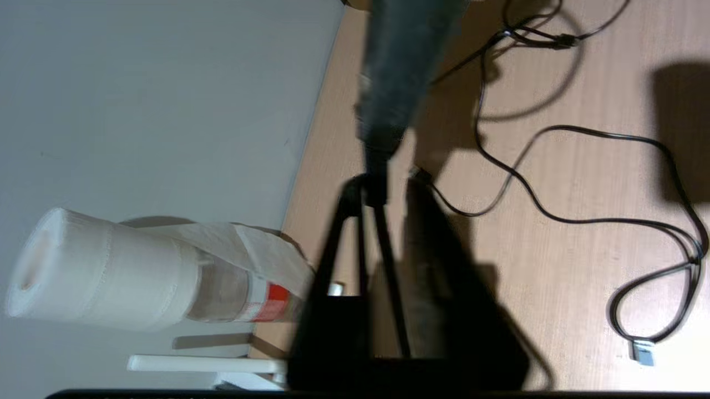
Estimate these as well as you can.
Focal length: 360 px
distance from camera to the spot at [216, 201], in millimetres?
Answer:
416 millimetres
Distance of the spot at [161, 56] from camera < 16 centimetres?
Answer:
no
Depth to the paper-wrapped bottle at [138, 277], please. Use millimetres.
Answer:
262 millimetres
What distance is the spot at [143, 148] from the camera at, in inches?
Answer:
13.6 inches
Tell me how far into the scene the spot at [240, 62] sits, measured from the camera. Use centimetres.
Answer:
42.8 centimetres
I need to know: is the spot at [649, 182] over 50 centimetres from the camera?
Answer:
no
